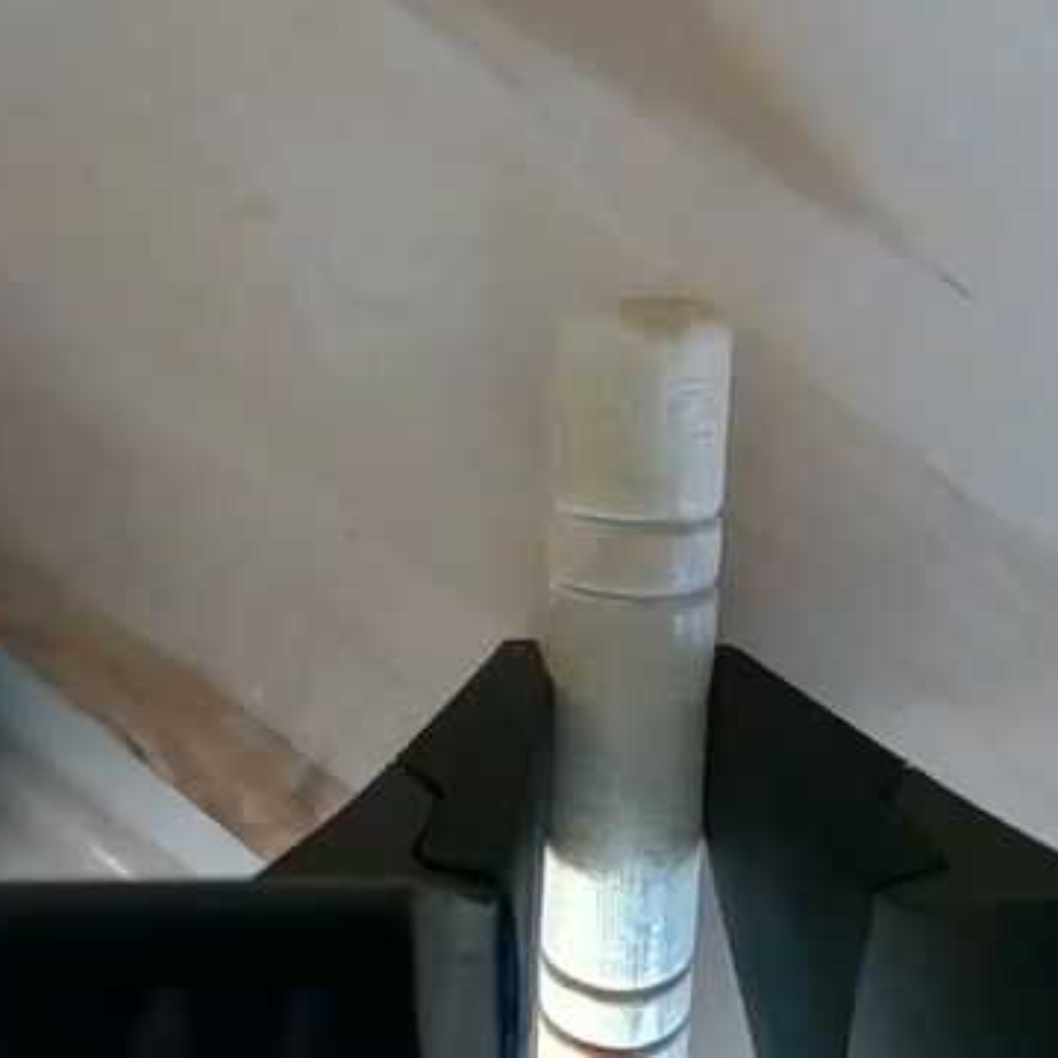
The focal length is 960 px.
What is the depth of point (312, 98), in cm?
10.0
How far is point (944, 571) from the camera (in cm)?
9.6
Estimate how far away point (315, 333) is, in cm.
10.3
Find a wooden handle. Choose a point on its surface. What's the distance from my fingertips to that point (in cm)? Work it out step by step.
Where the fingertips would meet: at (620, 703), depth ≈ 11.0 cm
Wooden handle: at (636, 624), depth ≈ 9.4 cm
Forward = object depth - fingertip depth = 9.4 - 11.0 = -1.6 cm
Right of the fingertips ≈ 0.0 cm
Down from the fingertips ≈ -1.0 cm
Straight-line distance = √(forward² + right² + down²) = √((-1.6)² + 0.0² + (-1.0)²) = 1.9 cm
